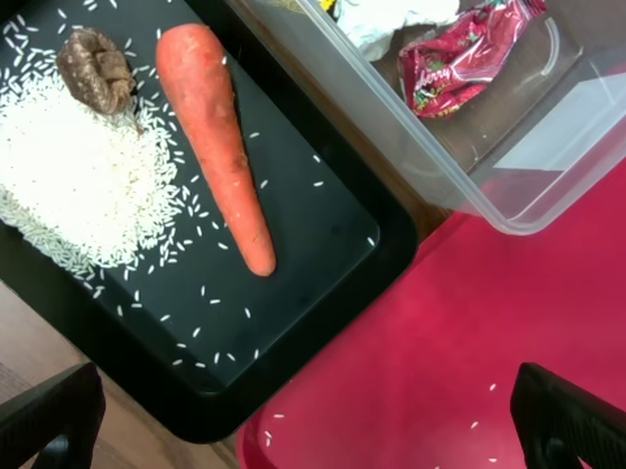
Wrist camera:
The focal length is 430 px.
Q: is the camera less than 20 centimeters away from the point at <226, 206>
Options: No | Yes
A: No
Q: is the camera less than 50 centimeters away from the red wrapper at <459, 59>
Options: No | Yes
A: Yes
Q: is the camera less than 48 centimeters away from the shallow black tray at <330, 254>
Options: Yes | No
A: Yes
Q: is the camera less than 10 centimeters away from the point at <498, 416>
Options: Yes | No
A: No
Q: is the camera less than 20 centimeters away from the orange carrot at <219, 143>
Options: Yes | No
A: No
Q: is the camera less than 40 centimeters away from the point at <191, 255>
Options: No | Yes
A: Yes
